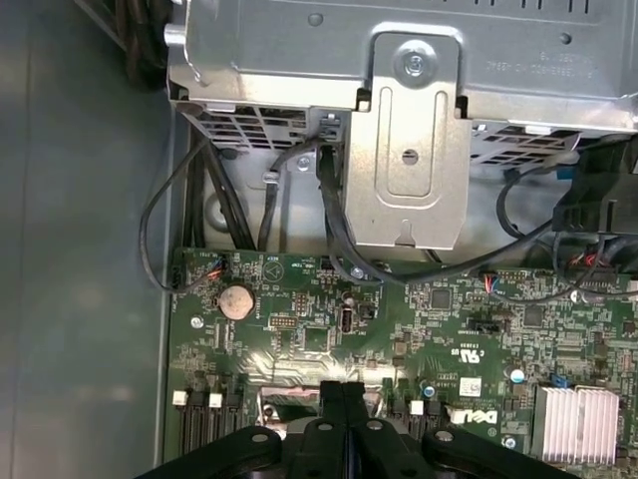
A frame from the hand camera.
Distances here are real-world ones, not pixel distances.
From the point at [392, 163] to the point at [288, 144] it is 8.9 centimetres.
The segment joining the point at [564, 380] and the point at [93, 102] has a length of 28.1 centimetres.
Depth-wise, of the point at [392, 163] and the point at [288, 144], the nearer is the point at [392, 163].
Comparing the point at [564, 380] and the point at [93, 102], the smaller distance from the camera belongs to the point at [93, 102].
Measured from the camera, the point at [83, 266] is 14.3 centimetres away.
